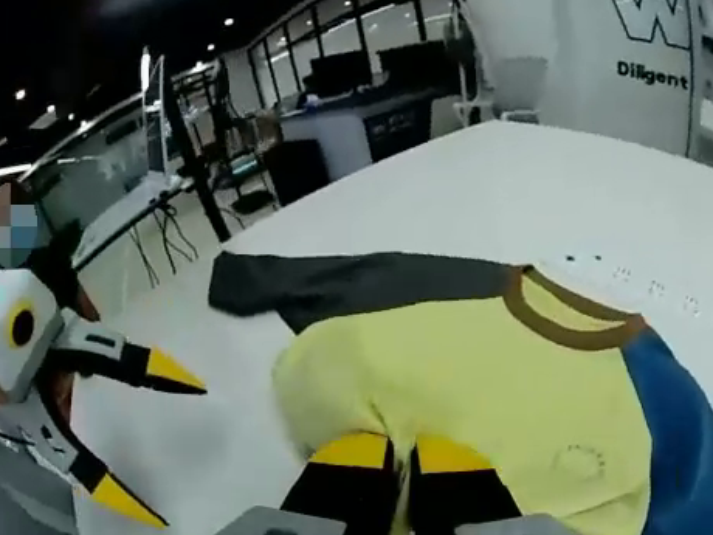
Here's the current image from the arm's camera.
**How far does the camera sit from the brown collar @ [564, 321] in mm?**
226

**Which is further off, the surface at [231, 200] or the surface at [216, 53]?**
surface at [216, 53]

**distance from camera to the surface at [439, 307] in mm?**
284

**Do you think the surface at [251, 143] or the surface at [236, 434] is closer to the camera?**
surface at [236, 434]

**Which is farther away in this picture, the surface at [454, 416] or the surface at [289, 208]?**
surface at [289, 208]

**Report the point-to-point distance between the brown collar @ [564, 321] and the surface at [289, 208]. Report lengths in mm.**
507

